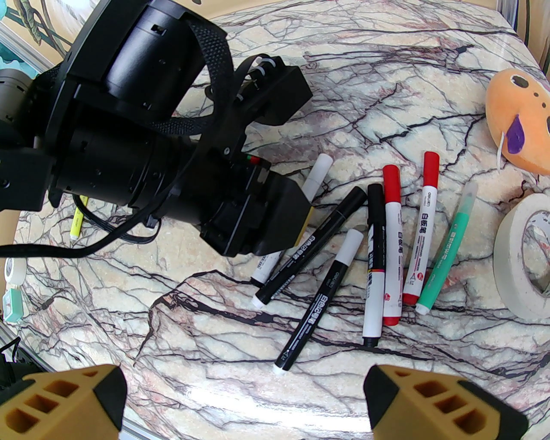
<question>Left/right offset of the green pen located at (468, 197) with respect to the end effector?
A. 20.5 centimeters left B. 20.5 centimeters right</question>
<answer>B</answer>
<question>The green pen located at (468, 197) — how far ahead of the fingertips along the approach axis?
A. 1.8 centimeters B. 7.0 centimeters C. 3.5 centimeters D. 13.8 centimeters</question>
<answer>D</answer>
